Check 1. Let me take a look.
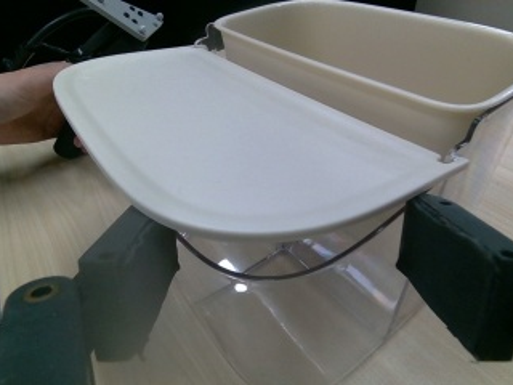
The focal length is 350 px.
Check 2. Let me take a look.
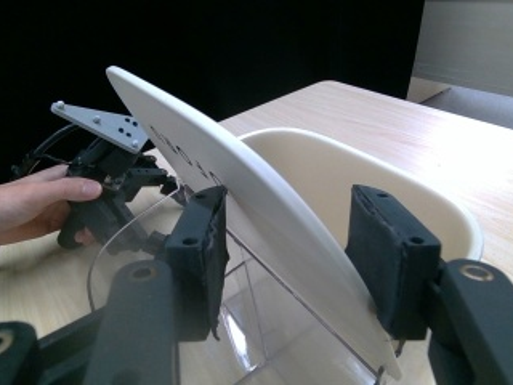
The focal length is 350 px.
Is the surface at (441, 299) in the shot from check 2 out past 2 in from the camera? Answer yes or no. yes
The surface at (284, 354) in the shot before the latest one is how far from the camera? about 8 in
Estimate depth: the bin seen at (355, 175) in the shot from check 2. about 8 in
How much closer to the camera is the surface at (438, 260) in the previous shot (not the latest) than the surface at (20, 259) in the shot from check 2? 12 in
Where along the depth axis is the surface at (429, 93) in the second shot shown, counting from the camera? about 65 in
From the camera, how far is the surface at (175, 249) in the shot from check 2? about 3 in
